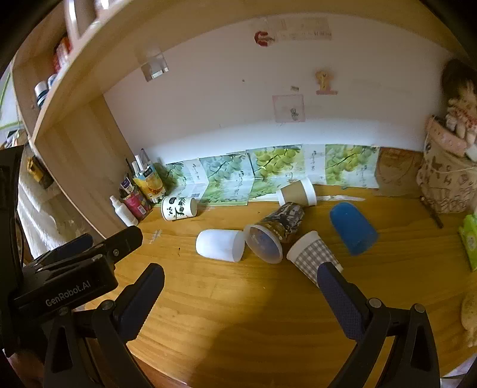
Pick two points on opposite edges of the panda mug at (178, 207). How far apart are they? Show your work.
Actual size ≈ 6.0 cm
Edge pixels: (178, 219), (179, 197)
Size in the image = √((179 − 178)² + (219 − 197)²) = 22 px
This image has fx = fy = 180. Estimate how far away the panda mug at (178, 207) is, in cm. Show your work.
Depth = focal length × actual size / size in the image = 180 × 6.0 / 22 = 49.1 cm
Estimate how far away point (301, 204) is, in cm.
39.4
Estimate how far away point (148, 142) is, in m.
0.530
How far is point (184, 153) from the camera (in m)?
0.538
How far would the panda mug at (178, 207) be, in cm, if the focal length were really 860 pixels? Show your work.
Depth = focal length × actual size / size in the image = 860 × 6.0 / 22 = 234.5 cm
